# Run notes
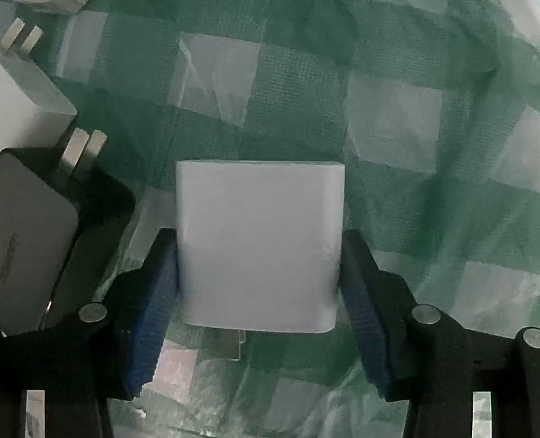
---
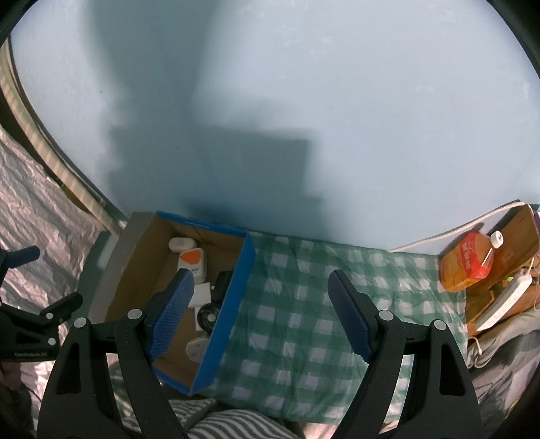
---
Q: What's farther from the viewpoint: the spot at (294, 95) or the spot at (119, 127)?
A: the spot at (119, 127)
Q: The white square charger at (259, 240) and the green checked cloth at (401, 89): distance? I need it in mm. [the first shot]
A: 72 mm
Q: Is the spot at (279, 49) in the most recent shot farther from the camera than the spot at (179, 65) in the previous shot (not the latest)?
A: yes
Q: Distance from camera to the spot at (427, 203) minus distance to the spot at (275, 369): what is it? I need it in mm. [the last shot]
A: -45 mm
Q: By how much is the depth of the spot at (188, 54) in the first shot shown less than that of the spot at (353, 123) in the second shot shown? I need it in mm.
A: 98 mm
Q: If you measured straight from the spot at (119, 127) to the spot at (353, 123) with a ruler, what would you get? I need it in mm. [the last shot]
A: 418 mm
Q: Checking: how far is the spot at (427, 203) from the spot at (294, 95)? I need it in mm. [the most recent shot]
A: 296 mm
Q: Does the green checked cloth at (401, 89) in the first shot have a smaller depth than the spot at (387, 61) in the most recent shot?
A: yes
